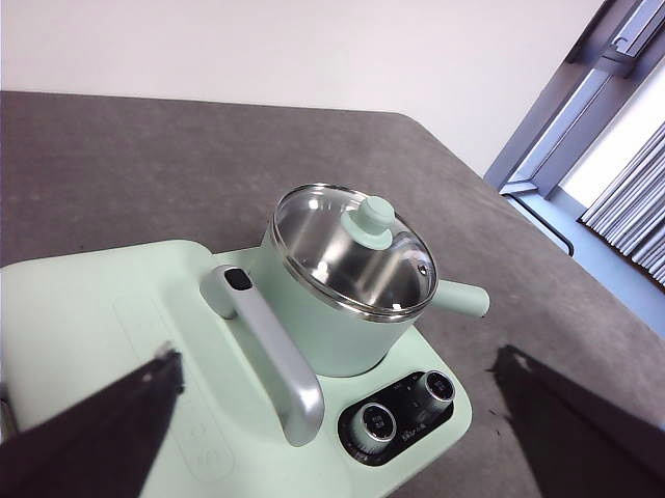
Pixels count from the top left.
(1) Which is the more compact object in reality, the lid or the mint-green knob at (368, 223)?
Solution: mint-green knob
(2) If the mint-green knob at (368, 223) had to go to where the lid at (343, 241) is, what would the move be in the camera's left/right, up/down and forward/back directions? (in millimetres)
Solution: 20 to the left / 14 down / 8 forward
